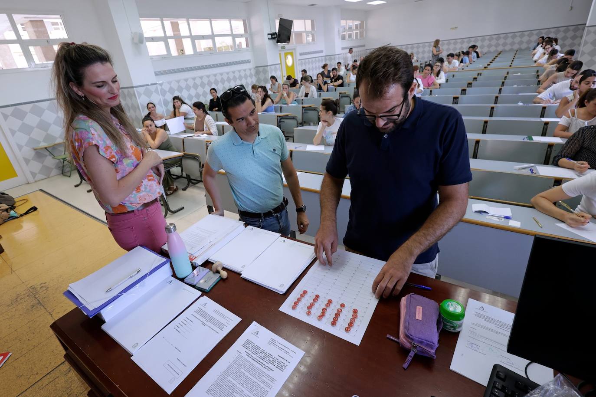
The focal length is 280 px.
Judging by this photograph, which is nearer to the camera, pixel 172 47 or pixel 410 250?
pixel 410 250

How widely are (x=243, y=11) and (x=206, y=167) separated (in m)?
9.52

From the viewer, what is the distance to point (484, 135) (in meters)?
3.36

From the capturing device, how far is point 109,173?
1.19 metres

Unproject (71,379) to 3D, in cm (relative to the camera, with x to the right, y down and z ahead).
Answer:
(-143, 114, 177)

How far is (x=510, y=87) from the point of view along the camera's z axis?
18.0ft

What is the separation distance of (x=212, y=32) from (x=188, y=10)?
88 cm

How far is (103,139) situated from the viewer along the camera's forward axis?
1.18m

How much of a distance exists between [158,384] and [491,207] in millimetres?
2176

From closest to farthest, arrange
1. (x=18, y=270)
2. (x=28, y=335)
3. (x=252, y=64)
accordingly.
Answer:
(x=28, y=335) < (x=18, y=270) < (x=252, y=64)

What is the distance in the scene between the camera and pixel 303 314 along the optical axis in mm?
951

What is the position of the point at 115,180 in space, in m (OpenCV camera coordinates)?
(-0.79, -0.08, 1.21)

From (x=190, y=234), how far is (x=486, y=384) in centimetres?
130

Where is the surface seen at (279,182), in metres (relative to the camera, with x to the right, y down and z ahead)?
(-0.11, -0.10, 1.76)

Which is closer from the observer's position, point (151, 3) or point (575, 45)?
point (151, 3)

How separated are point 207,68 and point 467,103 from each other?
7.00 m

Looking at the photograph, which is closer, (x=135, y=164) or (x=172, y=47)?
(x=135, y=164)

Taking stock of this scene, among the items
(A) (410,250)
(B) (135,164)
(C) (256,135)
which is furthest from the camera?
(C) (256,135)

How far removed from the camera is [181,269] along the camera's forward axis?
1152 mm

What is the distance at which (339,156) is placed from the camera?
4.41ft

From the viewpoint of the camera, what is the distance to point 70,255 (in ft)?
10.1

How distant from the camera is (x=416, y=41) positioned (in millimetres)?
15016

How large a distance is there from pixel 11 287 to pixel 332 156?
3.36 metres
